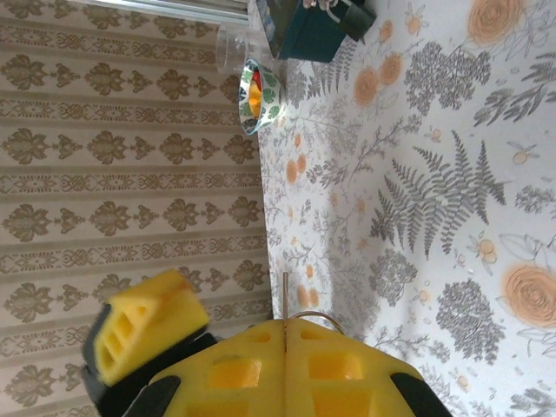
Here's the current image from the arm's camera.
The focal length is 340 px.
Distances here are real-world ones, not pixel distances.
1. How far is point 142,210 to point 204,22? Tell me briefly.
~0.454 metres
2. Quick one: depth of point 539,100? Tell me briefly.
Around 0.211 metres.
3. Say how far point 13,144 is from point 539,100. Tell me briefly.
About 0.773 metres, straight-line.
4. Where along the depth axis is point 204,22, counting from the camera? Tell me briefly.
About 0.775 metres.
